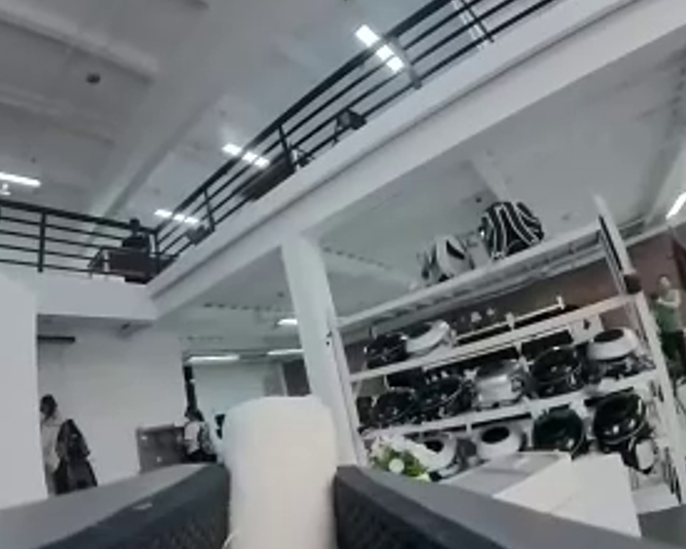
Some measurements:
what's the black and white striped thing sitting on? the top shelf of the rack
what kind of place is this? large indoor workspace with a mezzanine
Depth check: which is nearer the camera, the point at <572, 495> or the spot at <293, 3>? The point at <572, 495> is closer to the camera.
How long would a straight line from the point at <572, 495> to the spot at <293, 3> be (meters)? ~4.65 m
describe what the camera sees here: A tilted view of a two-level indoor space with a railed upper floor, a white rack full of black, white and silver rounded items, a few people, and a white rounded object close to the camera.
